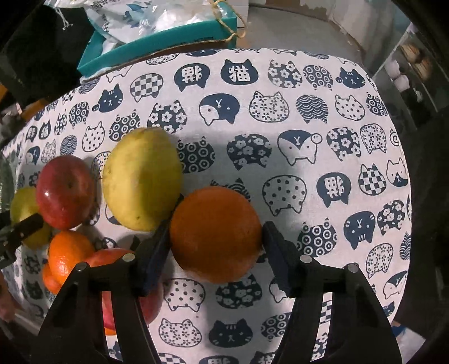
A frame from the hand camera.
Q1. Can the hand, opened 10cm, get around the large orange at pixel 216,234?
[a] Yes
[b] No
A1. [a]

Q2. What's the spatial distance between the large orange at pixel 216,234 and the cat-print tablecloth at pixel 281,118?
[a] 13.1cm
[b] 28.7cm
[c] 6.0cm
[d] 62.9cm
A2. [a]

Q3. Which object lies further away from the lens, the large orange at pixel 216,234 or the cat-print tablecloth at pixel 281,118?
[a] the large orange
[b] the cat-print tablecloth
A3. [b]

